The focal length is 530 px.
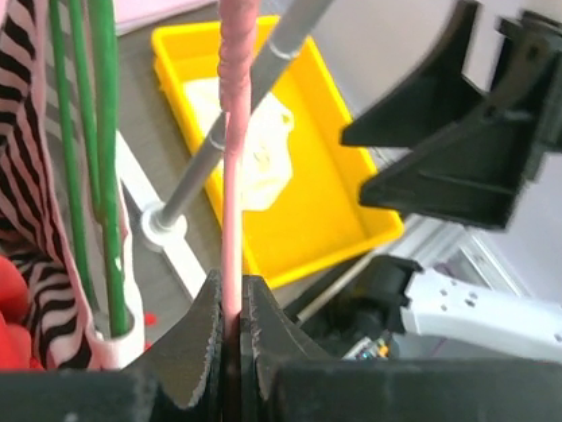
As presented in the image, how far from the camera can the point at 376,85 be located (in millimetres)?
889

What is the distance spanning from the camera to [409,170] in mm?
289

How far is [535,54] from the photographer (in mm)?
256

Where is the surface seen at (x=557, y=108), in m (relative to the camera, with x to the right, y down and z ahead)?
(0.132, -0.049, 0.260)

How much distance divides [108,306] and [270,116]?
556 millimetres

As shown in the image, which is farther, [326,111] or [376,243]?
[326,111]

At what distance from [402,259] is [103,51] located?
49.6 centimetres

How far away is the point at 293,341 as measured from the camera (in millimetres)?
97

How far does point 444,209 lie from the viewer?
299mm

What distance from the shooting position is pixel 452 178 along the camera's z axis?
0.949 ft

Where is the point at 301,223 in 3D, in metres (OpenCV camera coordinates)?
(0.027, 0.017, 0.752)

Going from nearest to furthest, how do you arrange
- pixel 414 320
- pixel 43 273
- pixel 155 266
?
pixel 43 273
pixel 414 320
pixel 155 266

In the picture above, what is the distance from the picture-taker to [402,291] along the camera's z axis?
23.71 inches

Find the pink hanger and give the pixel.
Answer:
(237, 96)

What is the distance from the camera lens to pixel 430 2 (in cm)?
75.6

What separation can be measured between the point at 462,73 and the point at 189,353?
0.32 meters

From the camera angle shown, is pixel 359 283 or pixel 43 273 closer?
pixel 43 273

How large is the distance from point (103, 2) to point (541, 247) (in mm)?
804
